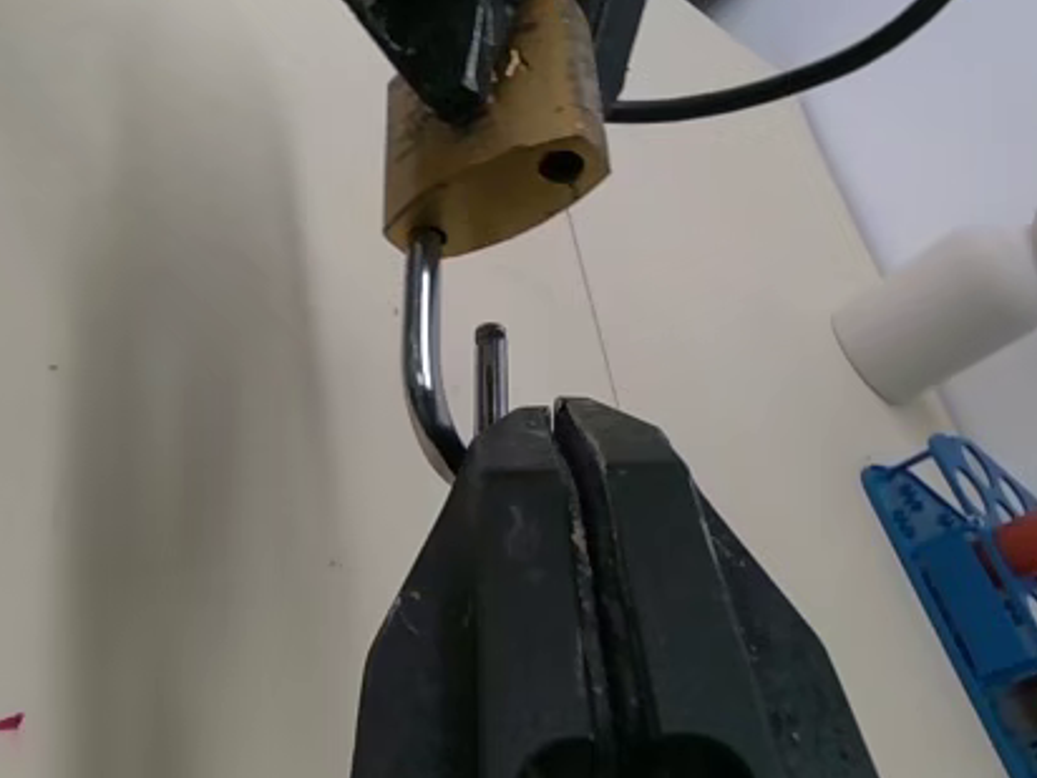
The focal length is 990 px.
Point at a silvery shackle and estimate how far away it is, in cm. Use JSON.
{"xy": [424, 358], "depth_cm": 11.9}
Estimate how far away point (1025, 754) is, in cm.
46.4
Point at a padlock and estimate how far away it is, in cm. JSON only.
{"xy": [494, 147], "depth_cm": 11.3}
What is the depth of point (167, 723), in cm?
20.9
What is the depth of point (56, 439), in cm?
22.9
